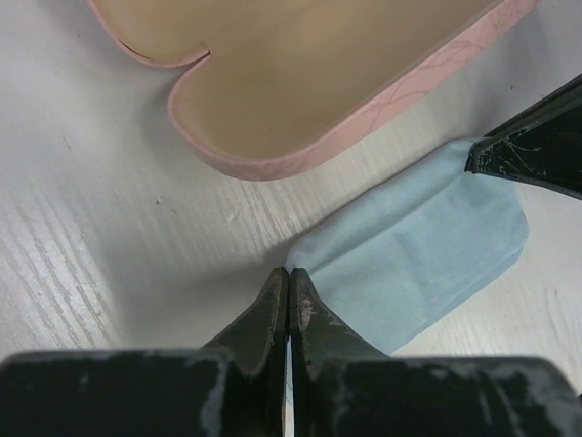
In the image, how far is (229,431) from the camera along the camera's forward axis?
36 mm

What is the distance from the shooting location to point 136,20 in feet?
0.38

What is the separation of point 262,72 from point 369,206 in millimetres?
65

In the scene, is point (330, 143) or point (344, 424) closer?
point (344, 424)

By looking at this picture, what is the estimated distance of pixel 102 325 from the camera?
13.1 cm

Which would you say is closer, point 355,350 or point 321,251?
point 355,350

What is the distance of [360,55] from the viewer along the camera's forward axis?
14.7 cm

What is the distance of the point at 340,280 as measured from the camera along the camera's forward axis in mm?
157

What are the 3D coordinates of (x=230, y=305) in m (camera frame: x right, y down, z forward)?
(-0.022, 0.031, 0.145)

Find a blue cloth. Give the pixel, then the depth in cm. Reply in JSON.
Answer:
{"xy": [417, 257], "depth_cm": 16.9}

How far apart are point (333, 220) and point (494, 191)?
0.08 metres

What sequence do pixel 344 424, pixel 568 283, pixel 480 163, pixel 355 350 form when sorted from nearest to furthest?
pixel 344 424
pixel 355 350
pixel 480 163
pixel 568 283

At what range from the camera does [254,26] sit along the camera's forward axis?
13.6 centimetres

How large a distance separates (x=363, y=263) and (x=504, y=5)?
0.10 m

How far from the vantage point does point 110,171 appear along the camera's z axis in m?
0.13

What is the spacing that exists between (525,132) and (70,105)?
161 millimetres

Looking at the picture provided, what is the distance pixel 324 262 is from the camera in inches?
6.07

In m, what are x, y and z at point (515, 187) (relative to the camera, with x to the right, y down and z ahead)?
(0.108, -0.015, 0.190)
